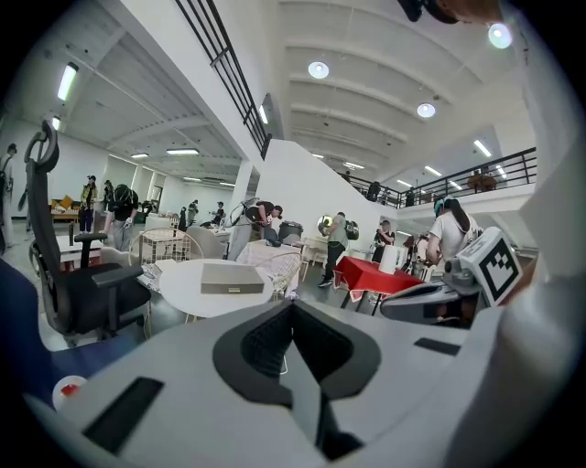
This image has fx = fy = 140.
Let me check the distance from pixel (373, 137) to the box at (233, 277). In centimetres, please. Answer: ~773 cm
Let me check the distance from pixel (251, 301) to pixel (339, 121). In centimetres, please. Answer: ~714 cm
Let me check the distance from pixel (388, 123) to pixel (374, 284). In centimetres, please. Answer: ~697 cm
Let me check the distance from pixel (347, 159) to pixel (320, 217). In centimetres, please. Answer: ~510 cm
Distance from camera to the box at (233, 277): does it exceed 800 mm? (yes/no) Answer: no
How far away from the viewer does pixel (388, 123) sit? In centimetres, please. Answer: ~424 cm
